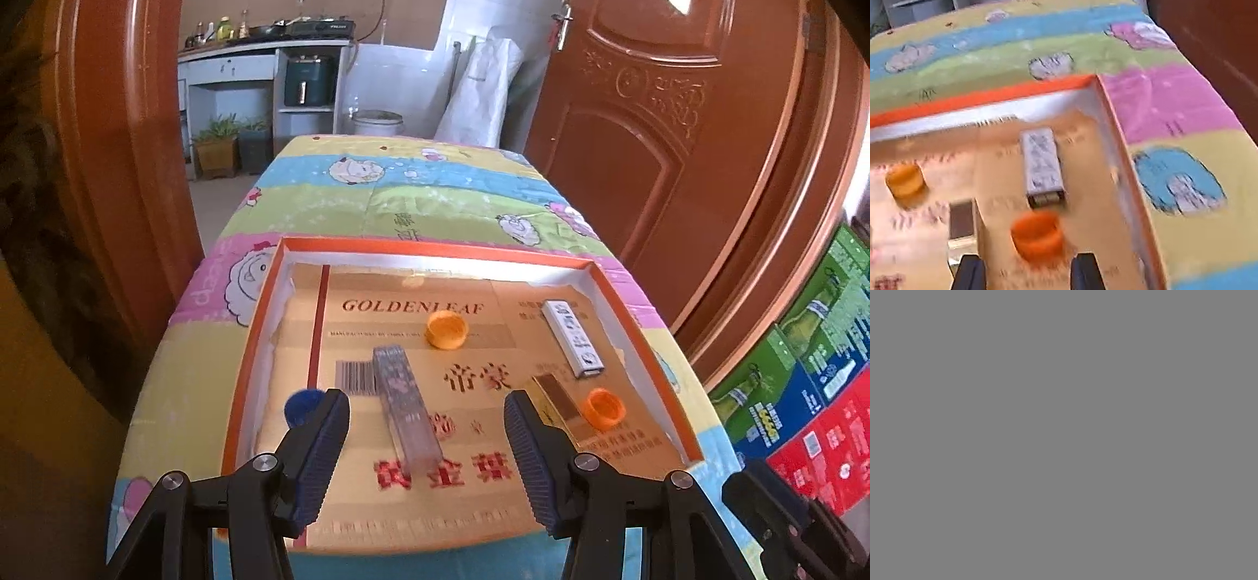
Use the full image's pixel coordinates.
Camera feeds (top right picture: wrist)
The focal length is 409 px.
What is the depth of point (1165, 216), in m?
0.248
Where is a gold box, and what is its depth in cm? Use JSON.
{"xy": [962, 224], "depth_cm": 24.0}
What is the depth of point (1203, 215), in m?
0.242
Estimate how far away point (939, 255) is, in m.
0.248
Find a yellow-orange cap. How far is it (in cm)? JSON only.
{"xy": [904, 181], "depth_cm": 30.6}
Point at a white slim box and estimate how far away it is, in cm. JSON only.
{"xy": [1044, 160], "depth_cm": 29.2}
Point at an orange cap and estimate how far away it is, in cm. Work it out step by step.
Pixel: (1036, 236)
Opposite edges: (1015, 248), (1063, 232)
Size in the image = sqrt((1063 - 1015)^2 + (248 - 232)^2) = 51 px
True size: about 2.9 cm
Distance = focal length * true size / size in the image = 409 * 2.9 / 51 = 23.3 cm
